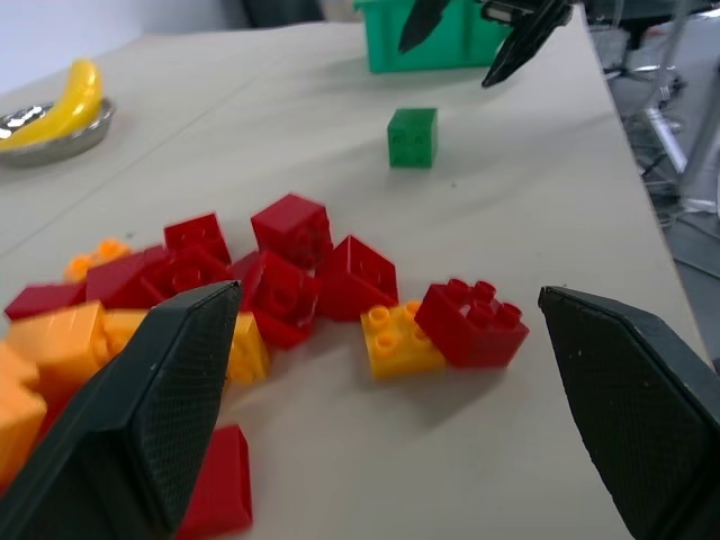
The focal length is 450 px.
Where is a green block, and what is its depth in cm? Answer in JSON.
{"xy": [413, 126], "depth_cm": 31.9}
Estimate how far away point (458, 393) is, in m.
0.177
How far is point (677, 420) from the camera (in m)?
0.061
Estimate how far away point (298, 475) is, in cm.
15.8
